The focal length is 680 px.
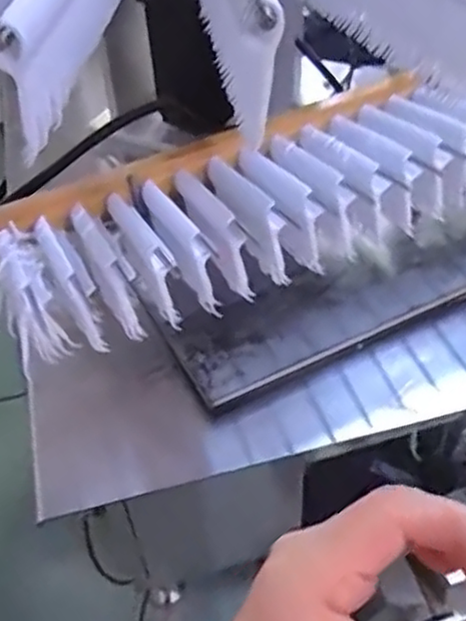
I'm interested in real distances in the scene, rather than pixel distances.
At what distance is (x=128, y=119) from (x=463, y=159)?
0.344 metres

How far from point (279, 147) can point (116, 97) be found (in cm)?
31.2

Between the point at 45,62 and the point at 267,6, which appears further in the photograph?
the point at 45,62

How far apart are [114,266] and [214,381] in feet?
0.434

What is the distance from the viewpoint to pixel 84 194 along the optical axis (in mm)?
491

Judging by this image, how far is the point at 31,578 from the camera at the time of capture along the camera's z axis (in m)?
1.433

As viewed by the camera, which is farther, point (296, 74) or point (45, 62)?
point (296, 74)

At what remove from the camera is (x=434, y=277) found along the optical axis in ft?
1.887

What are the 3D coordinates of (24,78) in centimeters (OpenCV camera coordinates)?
(-9.4, -10.4, 29.2)

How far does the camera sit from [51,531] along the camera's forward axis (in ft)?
4.826

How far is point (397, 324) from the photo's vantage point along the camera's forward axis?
0.552 metres

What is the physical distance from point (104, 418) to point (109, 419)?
17mm

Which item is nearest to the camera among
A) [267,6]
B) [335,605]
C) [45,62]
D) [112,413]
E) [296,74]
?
[335,605]

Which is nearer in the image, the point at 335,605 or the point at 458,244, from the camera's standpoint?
the point at 335,605

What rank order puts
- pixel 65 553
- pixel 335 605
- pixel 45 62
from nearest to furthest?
pixel 335 605 < pixel 45 62 < pixel 65 553

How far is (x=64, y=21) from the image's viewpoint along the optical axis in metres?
0.325

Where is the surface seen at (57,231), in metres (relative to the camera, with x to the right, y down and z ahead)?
(-0.126, -0.057, 0.479)

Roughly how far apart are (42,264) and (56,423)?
33.56 inches

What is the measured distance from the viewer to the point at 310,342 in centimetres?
53.3

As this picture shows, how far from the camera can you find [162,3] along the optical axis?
68.9 cm

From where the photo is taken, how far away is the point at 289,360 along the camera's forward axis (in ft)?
1.717

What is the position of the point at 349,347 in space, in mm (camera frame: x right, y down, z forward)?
(90, 27, 541)

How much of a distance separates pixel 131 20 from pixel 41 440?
0.803 meters
